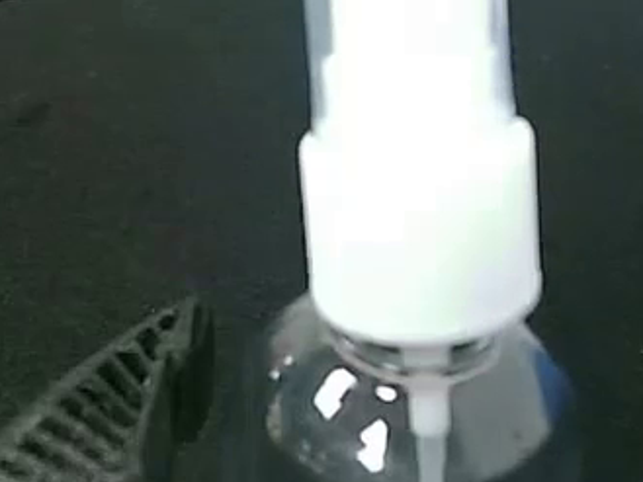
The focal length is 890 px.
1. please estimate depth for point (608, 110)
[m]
0.314
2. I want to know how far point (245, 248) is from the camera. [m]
0.248
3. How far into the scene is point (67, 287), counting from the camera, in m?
0.235
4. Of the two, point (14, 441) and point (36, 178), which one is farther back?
point (36, 178)
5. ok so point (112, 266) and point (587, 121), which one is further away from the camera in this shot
point (587, 121)
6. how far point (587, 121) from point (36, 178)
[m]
0.185
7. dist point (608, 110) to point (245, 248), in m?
0.147
